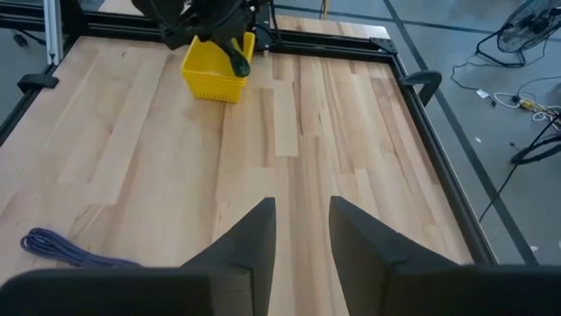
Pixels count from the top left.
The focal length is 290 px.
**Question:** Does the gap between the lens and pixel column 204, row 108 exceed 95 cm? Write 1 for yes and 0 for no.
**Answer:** 0

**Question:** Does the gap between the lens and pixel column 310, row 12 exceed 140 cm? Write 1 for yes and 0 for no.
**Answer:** 1

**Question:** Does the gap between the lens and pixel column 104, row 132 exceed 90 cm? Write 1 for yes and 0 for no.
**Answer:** 0

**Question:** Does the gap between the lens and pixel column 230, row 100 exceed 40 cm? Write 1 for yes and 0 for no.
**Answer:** 1

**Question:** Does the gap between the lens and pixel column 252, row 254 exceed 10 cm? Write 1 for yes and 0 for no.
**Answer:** 0

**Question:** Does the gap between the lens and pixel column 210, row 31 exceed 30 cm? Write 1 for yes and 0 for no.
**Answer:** 1

